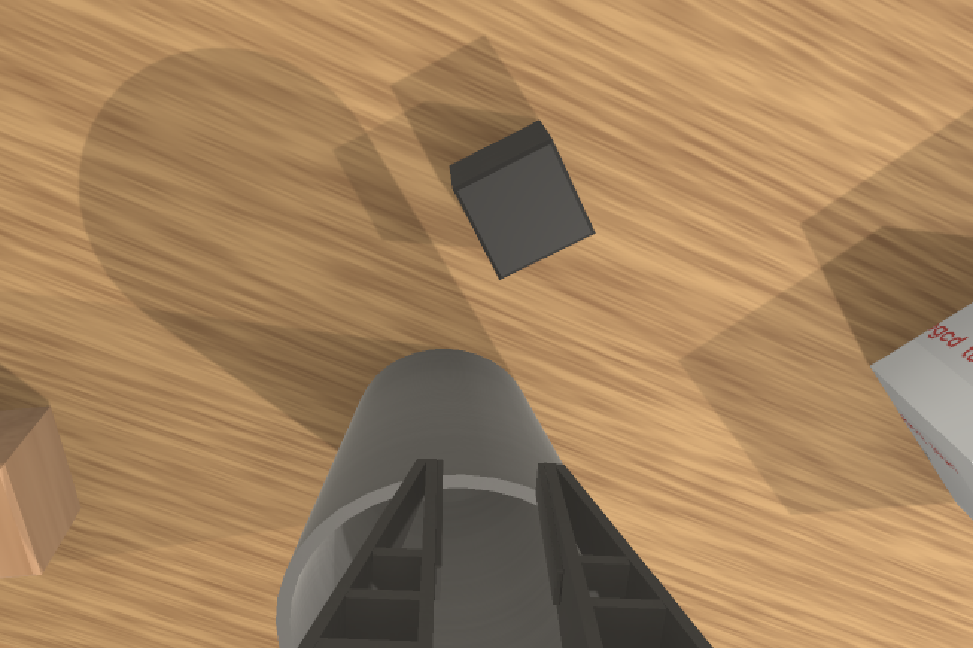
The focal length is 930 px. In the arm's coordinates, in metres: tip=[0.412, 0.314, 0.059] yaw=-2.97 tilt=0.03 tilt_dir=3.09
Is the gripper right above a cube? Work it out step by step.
Cube: pixel (520, 200)
Where the gripper would land: (461, 268)
Gap right in the image ≈ 0.012 m
Gap up in the image ≈ 0.026 m
Image right, in the arm's axes = (cos(yaw), sin(yaw)) = (cos(-2.97), sin(-2.97)) = (-0.985, -0.171)
Image up, in the arm's axes = (-sin(yaw), cos(yaw)) = (0.171, -0.985)
Move = gap right × image right + gap up × image up = 0.012 × (-0.985, -0.171) + 0.026 × (0.171, -0.985) = (-0.007, -0.028) m
Target = tip + move = (0.412, 0.314) + (-0.007, -0.028) = (0.405, 0.286) m
Distance to move = √((-0.007)² + (-0.028)²) = 0.029 m
Lined up (within 0.02 m)? 0.029 ≥ 0.02, so no
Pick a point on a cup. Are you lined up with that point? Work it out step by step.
Cup: pixel (482, 529)
Where the gripper would land: (461, 268)
Gap right in the image ≈ 0.009 m
Gap up in the image ≈ -0.073 m
Image right, in the arm's axes = (cos(yaw), sin(yaw)) = (cos(-2.97), sin(-2.97)) = (-0.985, -0.171)
Image up, in the arm's axes = (-sin(yaw), cos(yaw)) = (0.171, -0.985)
Move = gap right × image right + gap up × image up = 0.009 × (-0.985, -0.171) + (-0.073) × (0.171, -0.985) = (-0.021, 0.070) m
Target = tip + move = (0.412, 0.314) + (-0.021, 0.070) = (0.391, 0.384) m
Distance to move = √((-0.021)² + 0.070²) = 0.073 m
Lined up (within 0.02 m)? 0.073 ≥ 0.02, so no
